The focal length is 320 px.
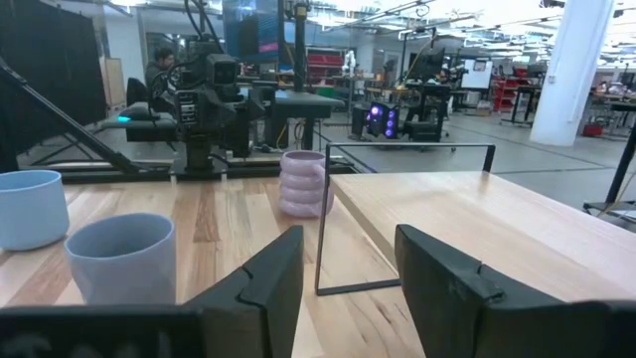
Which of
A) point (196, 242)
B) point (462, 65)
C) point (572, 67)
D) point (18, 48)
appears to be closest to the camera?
point (196, 242)

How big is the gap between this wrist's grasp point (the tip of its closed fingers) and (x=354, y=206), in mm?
161

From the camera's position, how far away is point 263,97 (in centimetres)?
62.1

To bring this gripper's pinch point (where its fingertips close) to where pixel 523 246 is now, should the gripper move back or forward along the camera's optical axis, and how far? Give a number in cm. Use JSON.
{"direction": "forward", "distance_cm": 10.6}

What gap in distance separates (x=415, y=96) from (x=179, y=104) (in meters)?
4.739

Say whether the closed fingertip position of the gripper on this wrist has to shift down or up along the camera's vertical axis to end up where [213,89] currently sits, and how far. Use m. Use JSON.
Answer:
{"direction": "up", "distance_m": 0.180}

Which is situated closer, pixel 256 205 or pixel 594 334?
pixel 594 334

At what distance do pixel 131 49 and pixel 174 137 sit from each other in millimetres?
4899

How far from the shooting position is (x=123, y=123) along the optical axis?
0.986 meters

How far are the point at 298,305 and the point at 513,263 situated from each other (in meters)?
0.162

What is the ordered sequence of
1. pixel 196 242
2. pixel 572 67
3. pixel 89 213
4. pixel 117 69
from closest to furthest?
pixel 196 242, pixel 89 213, pixel 572 67, pixel 117 69

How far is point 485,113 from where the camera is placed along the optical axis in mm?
6057

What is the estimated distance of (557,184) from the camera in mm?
3508

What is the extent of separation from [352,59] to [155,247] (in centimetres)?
538.6

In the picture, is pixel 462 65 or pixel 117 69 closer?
pixel 117 69

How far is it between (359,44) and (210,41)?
5285mm

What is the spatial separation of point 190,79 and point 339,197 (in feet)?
1.491

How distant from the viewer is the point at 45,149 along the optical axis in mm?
3696

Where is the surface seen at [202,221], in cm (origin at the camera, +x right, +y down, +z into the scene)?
(-19.8, 6.7, 54.4)

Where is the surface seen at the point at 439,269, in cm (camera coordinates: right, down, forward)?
(2.8, 2.0, 7.4)

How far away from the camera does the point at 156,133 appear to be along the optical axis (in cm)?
101.8

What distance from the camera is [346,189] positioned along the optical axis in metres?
0.298

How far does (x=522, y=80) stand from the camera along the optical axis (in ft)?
18.677

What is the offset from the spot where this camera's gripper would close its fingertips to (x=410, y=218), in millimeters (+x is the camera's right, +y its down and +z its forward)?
(59, 10, 138)

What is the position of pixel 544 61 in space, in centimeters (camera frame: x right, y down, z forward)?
(393.6, -210.3, 560.9)

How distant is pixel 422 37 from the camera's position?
5.376 m

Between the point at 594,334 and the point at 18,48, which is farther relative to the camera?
the point at 18,48
